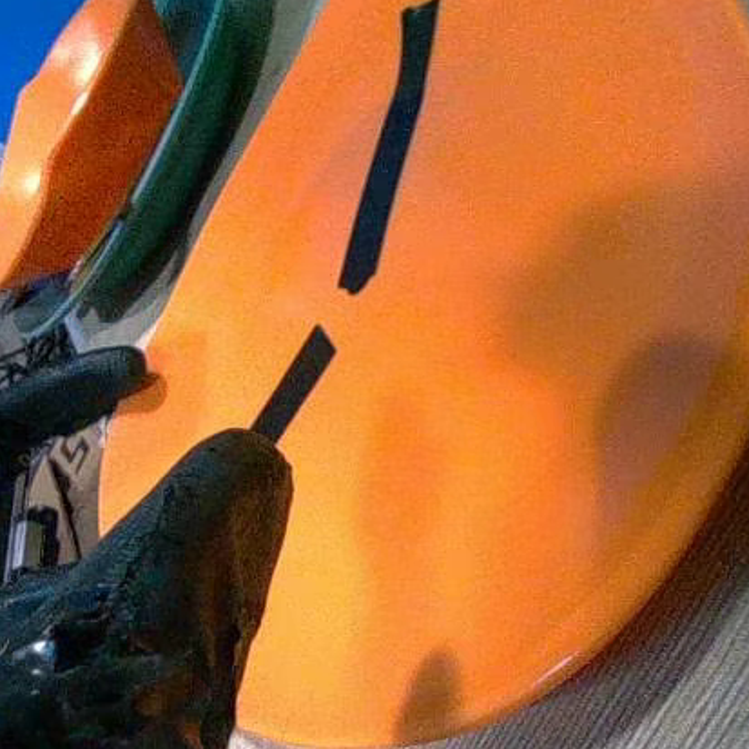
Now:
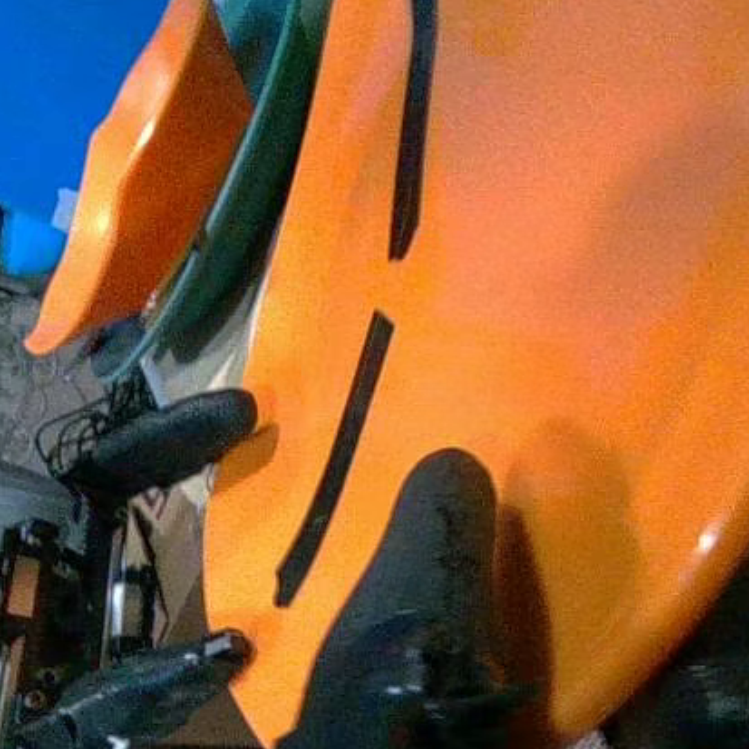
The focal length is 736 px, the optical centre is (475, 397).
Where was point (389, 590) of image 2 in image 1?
on the gripper
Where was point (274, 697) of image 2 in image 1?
hidden
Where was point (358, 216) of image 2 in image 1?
[272, 205]
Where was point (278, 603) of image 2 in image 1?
hidden
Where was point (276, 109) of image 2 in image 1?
[205, 93]
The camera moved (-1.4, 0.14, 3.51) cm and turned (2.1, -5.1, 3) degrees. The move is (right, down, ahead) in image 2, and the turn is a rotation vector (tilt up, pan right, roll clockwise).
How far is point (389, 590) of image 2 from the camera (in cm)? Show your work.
In image 1: it moves with the camera, so can't triangulate
Depth ≈ 6.7 cm
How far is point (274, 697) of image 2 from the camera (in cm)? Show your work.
In image 1: hidden, so can't triangulate
Depth ≈ 16.7 cm
